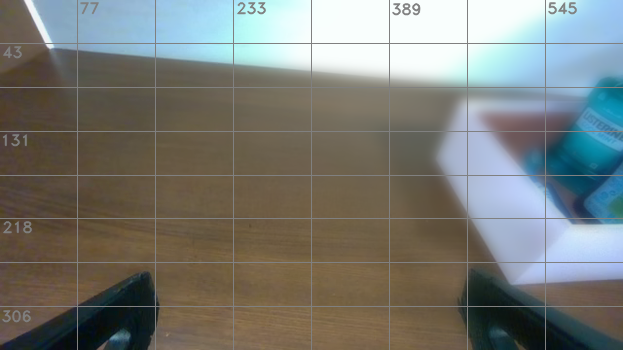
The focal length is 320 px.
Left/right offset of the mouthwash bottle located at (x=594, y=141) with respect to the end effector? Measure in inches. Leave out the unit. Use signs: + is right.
+13.1
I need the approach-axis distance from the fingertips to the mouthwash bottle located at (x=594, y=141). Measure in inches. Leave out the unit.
11.0
